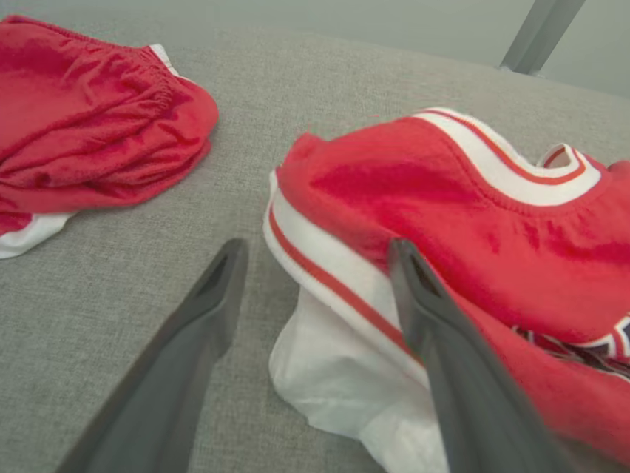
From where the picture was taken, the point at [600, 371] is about 4.6 inches away.
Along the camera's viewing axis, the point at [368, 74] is 11.4 inches out.
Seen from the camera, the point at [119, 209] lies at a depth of 7.1 inches.
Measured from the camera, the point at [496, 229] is 5.2 inches away.
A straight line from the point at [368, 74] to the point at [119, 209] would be 8.5 inches long.
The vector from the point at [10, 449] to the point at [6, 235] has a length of 3.4 inches.
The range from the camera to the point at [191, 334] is 2.9 inches.
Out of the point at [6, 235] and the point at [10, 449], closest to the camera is the point at [10, 449].
